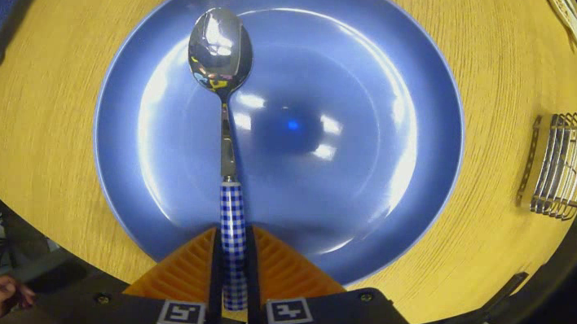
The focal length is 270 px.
Please compute the straight-line distance between the surface at 106,180 and the spoon at 222,92.
a. 51 mm b. 30 mm c. 17 mm d. 88 mm
d
Is the gap between the camera and the spoon at 222,92 smaller than 60 mm?
a. No b. Yes
a
Camera-to-blue plate at 376,92 range?
a. 34 mm b. 150 mm c. 72 mm d. 313 mm
b
The surface at 433,112 — depth?
a. 79 mm b. 144 mm c. 262 mm
b
Is the surface at 303,119 out past 100 mm from the camera?
a. No b. Yes
b
If I'm looking through this camera, how far away is the surface at 320,37?
a. 141 mm b. 90 mm
a
the surface at 279,129 further than 300 mm from cam
a. No b. Yes
a
does the camera sit more than 70 mm from the surface at 184,89
a. No b. Yes
b
